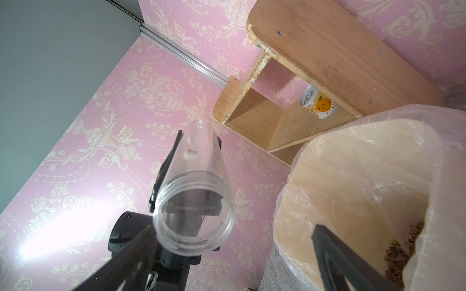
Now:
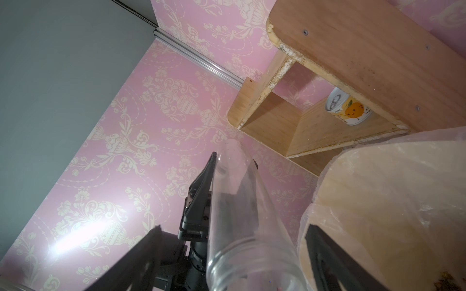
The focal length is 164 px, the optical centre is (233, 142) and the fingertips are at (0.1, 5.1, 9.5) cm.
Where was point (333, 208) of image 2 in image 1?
[304, 187]
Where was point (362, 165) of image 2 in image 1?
[327, 149]
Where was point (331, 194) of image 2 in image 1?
[302, 176]
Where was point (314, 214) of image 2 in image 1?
[288, 193]
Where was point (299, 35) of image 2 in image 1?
[274, 34]
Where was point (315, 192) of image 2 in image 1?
[289, 175]
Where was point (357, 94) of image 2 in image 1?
[322, 88]
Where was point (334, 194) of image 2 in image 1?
[305, 176]
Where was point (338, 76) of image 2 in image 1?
[306, 71]
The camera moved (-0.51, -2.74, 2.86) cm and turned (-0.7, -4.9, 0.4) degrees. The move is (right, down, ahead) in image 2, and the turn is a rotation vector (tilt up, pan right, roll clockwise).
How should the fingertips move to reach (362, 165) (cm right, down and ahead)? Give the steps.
In image 1: (327, 149)
Lens distortion: small
With the camera's turn undone = (327, 149) rotated by (0.7, 4.9, -0.4) degrees = (347, 147)
Disparity in y = 147 - 165 = -18 px
Pixels from centre = 147 - 142 = 5 px
Depth = (focal length × move down - pixels from centre × move ahead) / disparity = (164 × (-2.74) - 5 × 2.86) / (-18) = (-449.36 - 14.3) / (-18) = -463.66 / (-18) = 25.8 cm
Right of the camera ≈ 20.4 cm
Down from the camera ≈ 3.3 cm
Offset = (right, down, depth) - fingertips = (20.4, 3.3, 25.8) - (0.1, 5.1, 9.5) = (20.3, -1.8, 16.3) cm
Between the fingers? no
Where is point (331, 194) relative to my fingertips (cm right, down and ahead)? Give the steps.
In image 1: (302, 176)
Lens distortion: small
With the camera's turn undone = (302, 176) rotated by (0.7, 4.9, -0.4) degrees = (319, 175)
Disparity in y = 175 - 194 = -19 px
Pixels from centre = 175 - 142 = 33 px
Depth = (focal length × move down - pixels from centre × move ahead) / disparity = (164 × (-2.74) - 33 × 2.86) / (-19) = (-449.36 - 94.38) / (-19) = -543.74 / (-19) = 28.6 cm
Right of the camera ≈ 17.1 cm
Down from the camera ≈ 8.5 cm
Offset = (right, down, depth) - fingertips = (17.1, 8.5, 28.6) - (0.1, 5.1, 9.5) = (17.0, 3.4, 19.1) cm
Between the fingers? no
